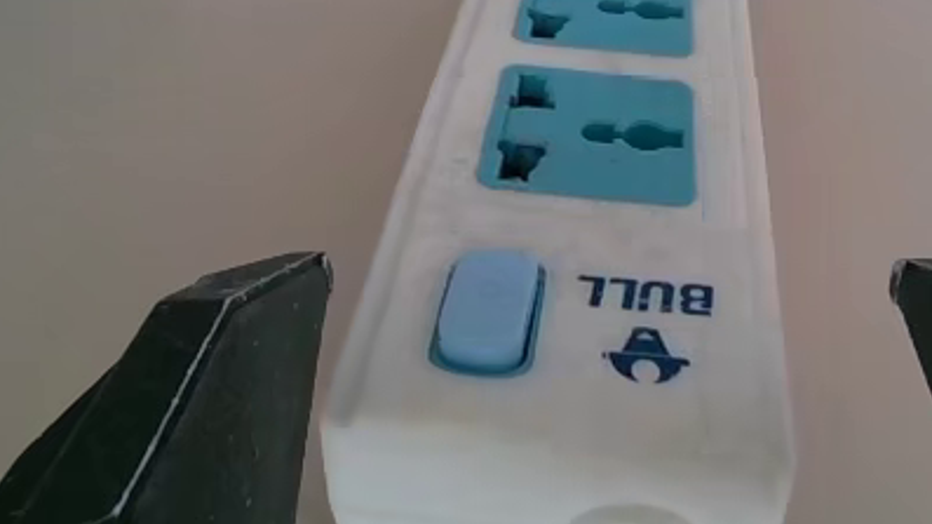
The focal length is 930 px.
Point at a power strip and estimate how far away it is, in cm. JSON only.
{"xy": [559, 384], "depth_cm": 11.0}
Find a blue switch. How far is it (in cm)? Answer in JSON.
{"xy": [491, 301], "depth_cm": 11.5}
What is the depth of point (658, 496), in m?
0.106
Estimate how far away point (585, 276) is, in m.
0.119
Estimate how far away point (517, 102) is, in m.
0.151
